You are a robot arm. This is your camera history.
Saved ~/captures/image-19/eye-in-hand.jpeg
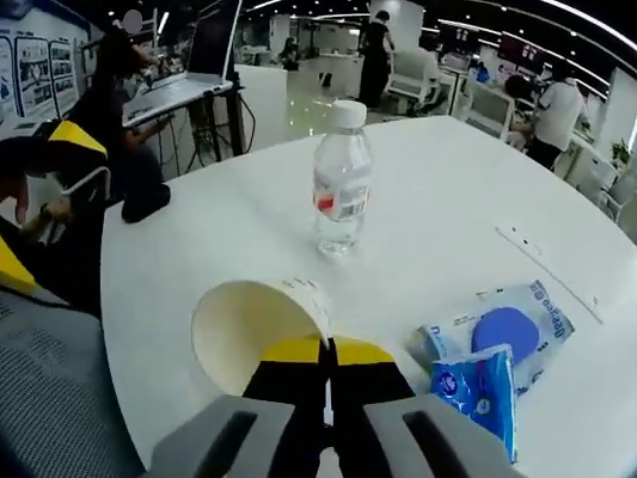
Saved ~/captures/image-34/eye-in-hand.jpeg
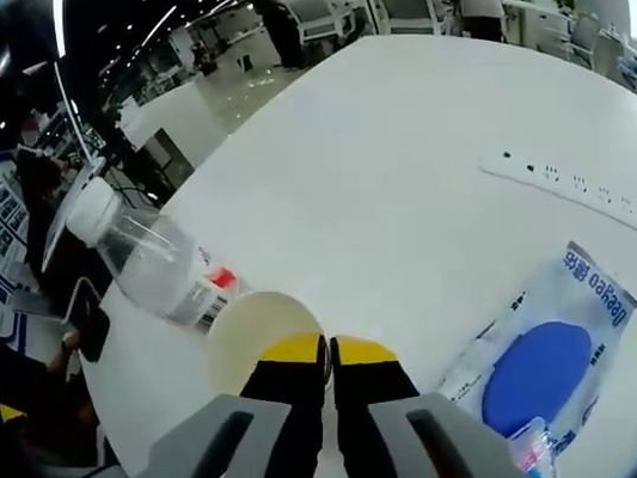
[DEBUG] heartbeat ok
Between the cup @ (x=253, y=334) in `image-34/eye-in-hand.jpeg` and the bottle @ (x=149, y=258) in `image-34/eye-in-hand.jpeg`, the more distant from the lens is the cup.
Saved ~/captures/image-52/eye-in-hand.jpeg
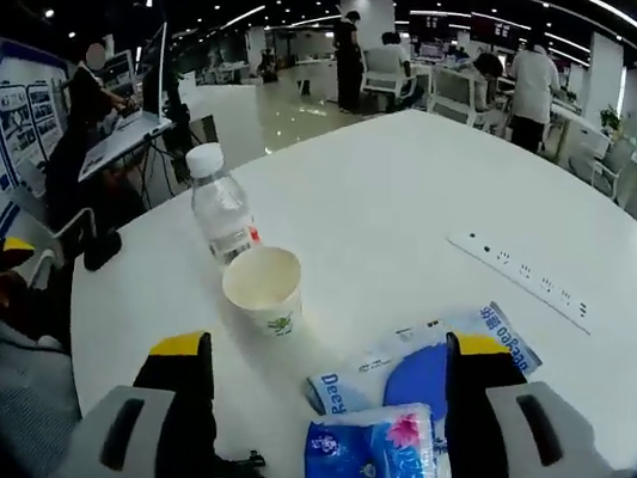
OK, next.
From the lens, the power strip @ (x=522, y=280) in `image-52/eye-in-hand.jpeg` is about 0.263 metres away.
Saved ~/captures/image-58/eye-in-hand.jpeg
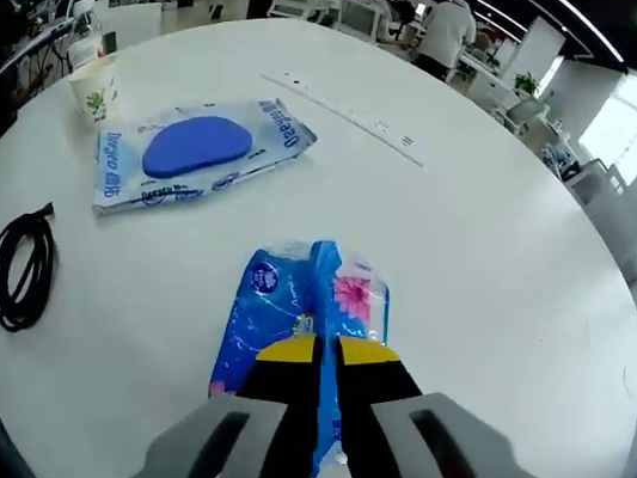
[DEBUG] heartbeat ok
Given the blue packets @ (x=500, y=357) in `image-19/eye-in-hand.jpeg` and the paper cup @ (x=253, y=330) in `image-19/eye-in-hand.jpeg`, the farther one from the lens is the blue packets.
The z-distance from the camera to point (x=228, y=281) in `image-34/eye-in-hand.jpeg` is 0.156 metres.
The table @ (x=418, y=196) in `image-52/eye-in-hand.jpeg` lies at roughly 0.420 metres from the camera.
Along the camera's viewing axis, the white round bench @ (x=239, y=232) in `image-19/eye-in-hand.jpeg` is 0.335 metres out.
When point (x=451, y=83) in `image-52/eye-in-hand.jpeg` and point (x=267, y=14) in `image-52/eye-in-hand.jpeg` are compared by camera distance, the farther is point (x=267, y=14) in `image-52/eye-in-hand.jpeg`.
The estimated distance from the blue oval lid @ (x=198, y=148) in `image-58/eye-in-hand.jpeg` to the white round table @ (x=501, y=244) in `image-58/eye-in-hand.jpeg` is 0.361 metres.
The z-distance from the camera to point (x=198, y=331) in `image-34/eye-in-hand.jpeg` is 0.232 metres.
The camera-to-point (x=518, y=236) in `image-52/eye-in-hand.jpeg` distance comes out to 0.325 metres.
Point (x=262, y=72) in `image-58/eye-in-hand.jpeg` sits 0.353 metres from the camera.
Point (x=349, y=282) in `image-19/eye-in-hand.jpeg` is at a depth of 0.281 metres.
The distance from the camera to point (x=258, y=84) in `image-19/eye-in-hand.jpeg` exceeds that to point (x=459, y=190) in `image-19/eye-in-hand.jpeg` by 1.159 metres.
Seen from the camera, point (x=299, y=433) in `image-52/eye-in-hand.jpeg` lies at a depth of 0.176 metres.
